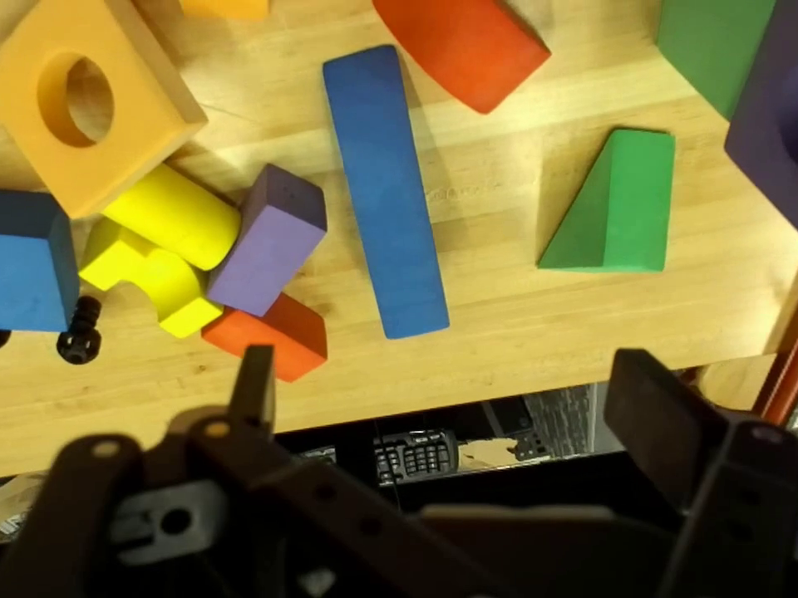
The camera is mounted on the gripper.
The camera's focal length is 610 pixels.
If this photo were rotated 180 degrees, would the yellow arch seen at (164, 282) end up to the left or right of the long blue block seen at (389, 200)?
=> Right
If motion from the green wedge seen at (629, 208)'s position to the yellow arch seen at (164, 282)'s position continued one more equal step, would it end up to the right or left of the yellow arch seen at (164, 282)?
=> Left
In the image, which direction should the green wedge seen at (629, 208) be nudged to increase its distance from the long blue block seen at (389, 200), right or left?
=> Right
